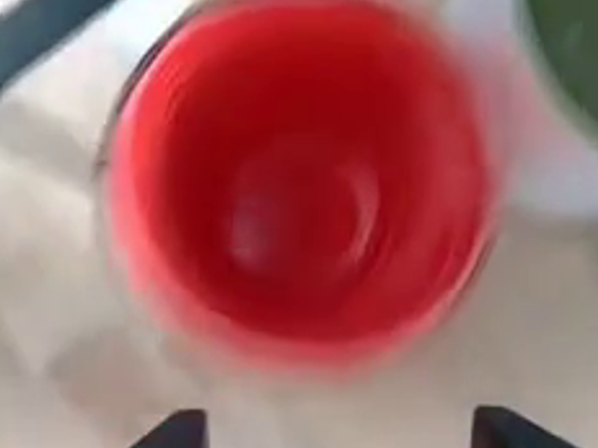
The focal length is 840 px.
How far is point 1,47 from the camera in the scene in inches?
6.08

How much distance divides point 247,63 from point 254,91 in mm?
14

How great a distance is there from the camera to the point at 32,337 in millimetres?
327

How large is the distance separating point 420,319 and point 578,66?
0.141 metres

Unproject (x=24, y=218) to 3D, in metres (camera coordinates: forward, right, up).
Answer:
(0.329, -0.109, 0.002)

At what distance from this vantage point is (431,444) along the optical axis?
0.928 ft

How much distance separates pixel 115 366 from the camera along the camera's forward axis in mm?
327

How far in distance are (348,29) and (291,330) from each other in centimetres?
6.7

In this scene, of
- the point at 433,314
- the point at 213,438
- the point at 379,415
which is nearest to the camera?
the point at 433,314

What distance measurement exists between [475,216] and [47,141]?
8.04 inches

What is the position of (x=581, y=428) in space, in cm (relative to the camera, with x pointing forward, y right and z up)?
(28.4, 9.6, -7.0)

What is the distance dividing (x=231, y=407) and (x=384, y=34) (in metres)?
0.186

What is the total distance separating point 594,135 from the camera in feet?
0.649

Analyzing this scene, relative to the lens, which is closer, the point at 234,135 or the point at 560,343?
the point at 234,135

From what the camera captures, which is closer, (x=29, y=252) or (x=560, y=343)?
(x=560, y=343)

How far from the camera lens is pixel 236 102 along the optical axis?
209mm

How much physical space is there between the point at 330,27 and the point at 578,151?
2.70 inches

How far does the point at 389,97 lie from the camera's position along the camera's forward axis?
20.2 centimetres

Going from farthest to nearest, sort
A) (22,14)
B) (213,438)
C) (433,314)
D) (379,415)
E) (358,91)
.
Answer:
1. (213,438)
2. (379,415)
3. (358,91)
4. (433,314)
5. (22,14)

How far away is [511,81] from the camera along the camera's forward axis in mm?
208

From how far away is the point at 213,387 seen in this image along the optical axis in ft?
1.073

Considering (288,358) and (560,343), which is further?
(560,343)

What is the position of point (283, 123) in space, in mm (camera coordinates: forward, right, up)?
(226, -4, 26)
